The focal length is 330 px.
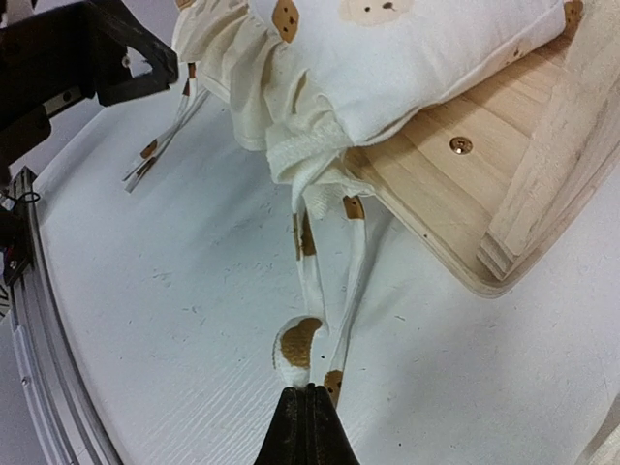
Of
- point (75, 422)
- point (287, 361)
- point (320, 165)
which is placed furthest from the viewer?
point (75, 422)

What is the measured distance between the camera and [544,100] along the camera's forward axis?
0.521 feet

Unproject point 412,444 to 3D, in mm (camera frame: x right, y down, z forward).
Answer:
(69, 134, 176)

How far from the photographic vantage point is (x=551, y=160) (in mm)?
71

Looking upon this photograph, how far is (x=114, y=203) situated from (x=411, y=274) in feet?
1.196

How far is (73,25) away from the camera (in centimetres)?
12.4

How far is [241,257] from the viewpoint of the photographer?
0.937 ft

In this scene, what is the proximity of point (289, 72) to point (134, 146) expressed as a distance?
1.062 feet

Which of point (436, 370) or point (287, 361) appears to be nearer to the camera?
point (287, 361)

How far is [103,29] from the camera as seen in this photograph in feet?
0.418

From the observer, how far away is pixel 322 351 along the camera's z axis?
22.5 centimetres

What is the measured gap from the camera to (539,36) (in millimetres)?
144

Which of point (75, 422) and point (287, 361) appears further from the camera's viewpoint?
point (75, 422)

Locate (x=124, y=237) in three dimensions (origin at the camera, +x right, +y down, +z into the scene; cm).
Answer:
(-20.6, 0.5, 34.6)

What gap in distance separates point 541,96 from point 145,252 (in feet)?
1.217

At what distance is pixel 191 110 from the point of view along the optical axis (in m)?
0.439

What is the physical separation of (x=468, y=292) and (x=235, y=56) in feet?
0.934

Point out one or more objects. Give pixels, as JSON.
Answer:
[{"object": "cushion tie", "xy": [311, 289]}]
